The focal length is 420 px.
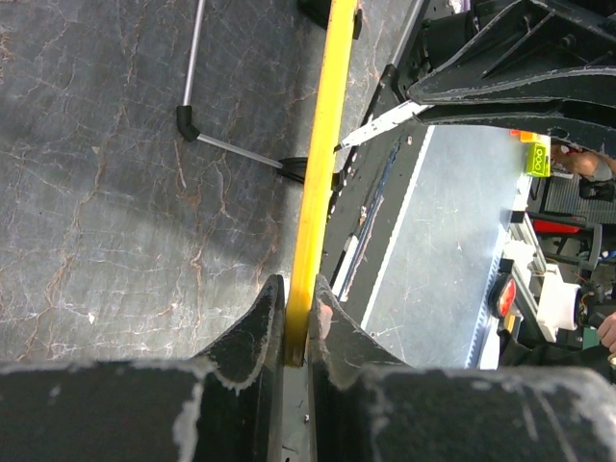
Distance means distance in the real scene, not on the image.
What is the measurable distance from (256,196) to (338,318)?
0.859 feet

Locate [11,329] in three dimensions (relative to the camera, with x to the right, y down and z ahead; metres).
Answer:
(-0.166, 0.055, 0.227)

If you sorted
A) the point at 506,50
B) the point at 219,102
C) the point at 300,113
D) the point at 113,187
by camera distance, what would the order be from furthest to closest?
the point at 300,113 → the point at 219,102 → the point at 113,187 → the point at 506,50

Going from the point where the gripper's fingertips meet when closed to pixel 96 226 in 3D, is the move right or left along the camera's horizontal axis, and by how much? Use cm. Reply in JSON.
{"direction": "left", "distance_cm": 12.8}

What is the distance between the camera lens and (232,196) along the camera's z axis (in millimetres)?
336

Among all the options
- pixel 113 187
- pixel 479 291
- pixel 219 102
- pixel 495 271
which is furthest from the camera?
pixel 495 271

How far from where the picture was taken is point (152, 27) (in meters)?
0.278

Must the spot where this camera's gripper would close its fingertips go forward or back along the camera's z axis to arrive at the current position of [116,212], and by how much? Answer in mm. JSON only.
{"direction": "forward", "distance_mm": 118}

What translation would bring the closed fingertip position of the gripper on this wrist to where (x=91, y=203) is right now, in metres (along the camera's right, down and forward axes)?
(-0.130, -0.037, 0.106)

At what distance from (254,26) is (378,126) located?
0.165 meters

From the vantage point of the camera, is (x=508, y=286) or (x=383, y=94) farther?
(x=508, y=286)

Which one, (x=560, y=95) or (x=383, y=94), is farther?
(x=383, y=94)

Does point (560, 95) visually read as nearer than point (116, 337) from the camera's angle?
Yes

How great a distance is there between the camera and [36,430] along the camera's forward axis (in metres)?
0.031

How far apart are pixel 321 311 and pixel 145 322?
8.58 inches

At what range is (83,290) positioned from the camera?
0.834ft

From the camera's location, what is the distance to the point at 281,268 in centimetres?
38.2

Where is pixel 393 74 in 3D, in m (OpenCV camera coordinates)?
(0.102, -0.187, 0.499)

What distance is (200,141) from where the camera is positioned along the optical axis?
31.1 centimetres

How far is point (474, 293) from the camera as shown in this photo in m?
0.735

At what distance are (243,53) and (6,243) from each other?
0.220 m

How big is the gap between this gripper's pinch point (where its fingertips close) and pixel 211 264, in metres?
0.190

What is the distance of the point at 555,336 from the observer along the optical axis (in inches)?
38.67

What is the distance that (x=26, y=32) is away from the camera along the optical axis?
8.85 inches

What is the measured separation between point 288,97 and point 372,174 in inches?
5.91

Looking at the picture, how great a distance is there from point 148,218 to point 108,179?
0.037m

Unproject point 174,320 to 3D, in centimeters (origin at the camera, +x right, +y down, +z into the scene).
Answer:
(-9.8, 6.6, 30.3)
